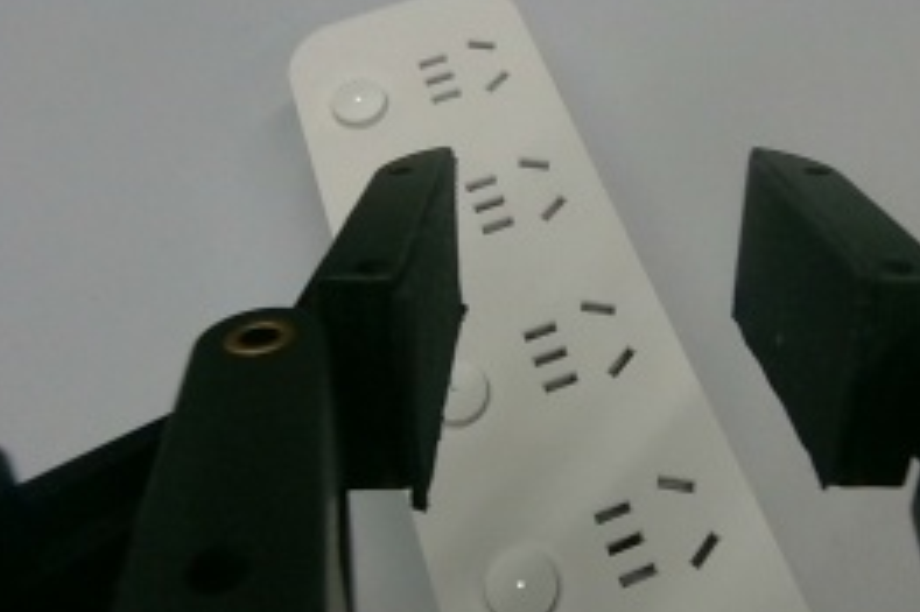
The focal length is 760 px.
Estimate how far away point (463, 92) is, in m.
0.20
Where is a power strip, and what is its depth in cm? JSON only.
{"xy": [603, 554], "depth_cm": 15.1}
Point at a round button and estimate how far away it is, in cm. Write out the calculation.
Location: (519, 582)
Edges: (487, 585), (557, 585)
Size in the image = 557 - 487 = 70 px
Actual size ≈ 1.4 cm
Distance = focal length × actual size / size in the image = 760 × 1.4 / 70 = 15.2 cm
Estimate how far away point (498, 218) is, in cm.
18.7
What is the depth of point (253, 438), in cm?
6.3
